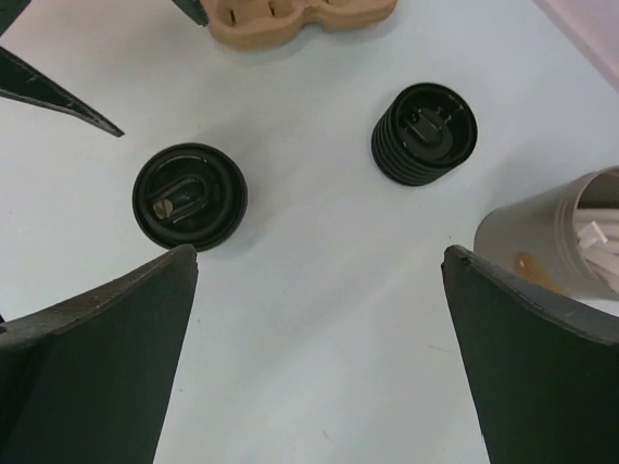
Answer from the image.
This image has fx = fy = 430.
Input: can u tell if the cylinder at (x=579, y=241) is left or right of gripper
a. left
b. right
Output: b
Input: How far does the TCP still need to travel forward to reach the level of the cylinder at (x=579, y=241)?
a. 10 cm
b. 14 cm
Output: a
